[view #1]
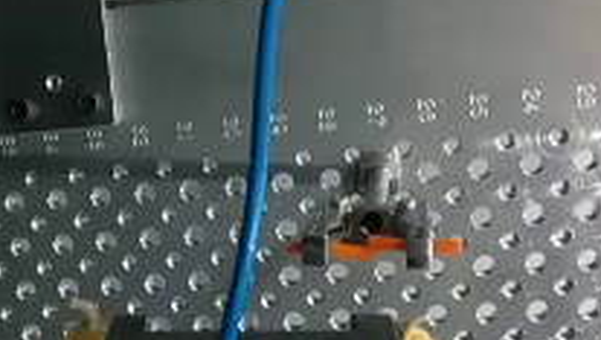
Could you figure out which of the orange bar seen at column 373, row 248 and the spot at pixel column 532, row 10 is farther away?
the spot at pixel column 532, row 10
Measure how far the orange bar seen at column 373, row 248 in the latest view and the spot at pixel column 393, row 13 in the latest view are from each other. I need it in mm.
170 mm
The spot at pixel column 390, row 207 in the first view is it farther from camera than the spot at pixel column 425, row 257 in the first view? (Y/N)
Y
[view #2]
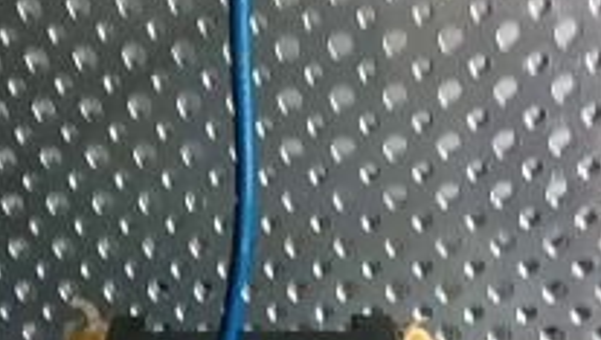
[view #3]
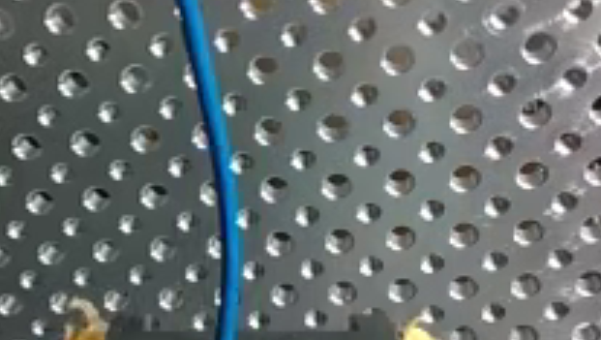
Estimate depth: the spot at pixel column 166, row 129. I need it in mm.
277 mm
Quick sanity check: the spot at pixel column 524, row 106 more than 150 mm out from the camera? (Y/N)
Y
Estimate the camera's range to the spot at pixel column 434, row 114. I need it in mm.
273 mm
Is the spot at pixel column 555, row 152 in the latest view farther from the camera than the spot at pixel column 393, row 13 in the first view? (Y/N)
N
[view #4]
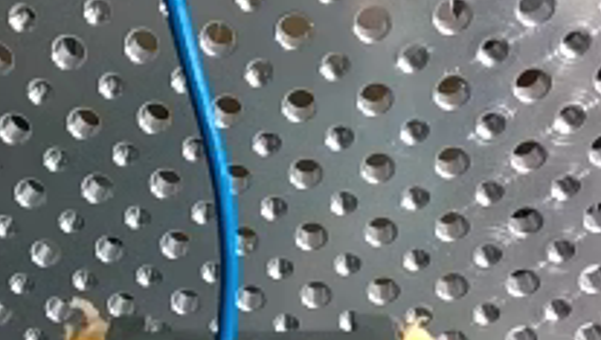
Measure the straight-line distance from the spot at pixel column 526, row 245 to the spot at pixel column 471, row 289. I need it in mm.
20 mm
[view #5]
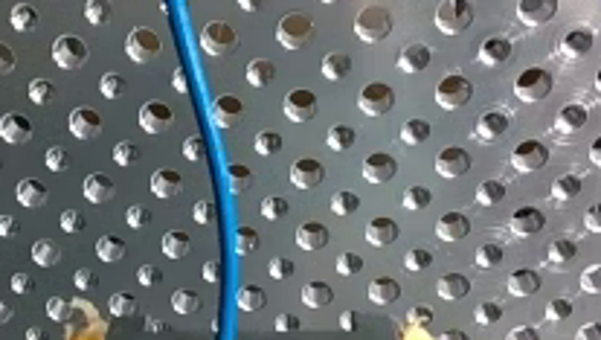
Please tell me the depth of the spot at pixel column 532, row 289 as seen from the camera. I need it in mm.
262 mm
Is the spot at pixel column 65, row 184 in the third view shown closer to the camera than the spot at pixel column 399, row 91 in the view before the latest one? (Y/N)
N
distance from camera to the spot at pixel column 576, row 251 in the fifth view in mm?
256 mm
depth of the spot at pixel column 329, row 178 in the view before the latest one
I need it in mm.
247 mm
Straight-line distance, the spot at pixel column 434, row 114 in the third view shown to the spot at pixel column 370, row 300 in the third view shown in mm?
69 mm
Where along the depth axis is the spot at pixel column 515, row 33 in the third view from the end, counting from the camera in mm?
262 mm
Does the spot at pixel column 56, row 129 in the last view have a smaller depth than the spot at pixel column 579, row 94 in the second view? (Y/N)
Y
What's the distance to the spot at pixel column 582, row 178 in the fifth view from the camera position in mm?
246 mm
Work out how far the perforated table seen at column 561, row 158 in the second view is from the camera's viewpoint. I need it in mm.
336 mm
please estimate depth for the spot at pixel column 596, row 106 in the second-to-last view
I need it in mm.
238 mm
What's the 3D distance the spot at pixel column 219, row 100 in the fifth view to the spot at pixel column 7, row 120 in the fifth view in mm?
60 mm
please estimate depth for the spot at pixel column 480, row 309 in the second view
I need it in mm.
356 mm
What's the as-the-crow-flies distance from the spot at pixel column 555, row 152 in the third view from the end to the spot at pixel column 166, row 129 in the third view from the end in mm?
121 mm
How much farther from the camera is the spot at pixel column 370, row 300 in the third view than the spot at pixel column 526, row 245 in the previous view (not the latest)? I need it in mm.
45 mm
